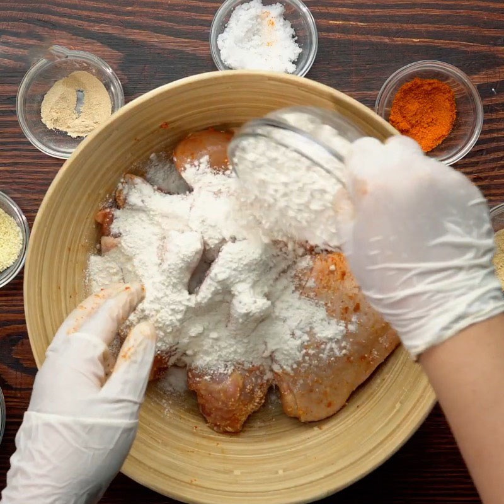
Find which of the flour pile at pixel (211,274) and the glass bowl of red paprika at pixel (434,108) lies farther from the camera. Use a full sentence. Between the flour pile at pixel (211,274) and the glass bowl of red paprika at pixel (434,108), the one lying at greater depth is the glass bowl of red paprika.
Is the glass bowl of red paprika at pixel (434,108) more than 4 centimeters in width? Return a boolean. True
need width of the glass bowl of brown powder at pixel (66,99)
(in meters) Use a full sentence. The glass bowl of brown powder at pixel (66,99) measures 0.082 meters across.
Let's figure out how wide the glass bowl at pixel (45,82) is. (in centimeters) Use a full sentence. To grasp the glass bowl at pixel (45,82), the gripper must open about 7.9 centimeters.
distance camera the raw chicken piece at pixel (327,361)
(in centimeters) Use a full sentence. Relative to the camera, the raw chicken piece at pixel (327,361) sits at a depth of 53.8 centimeters.
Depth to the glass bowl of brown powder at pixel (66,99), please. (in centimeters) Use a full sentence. The glass bowl of brown powder at pixel (66,99) is at a depth of 59.5 centimeters.
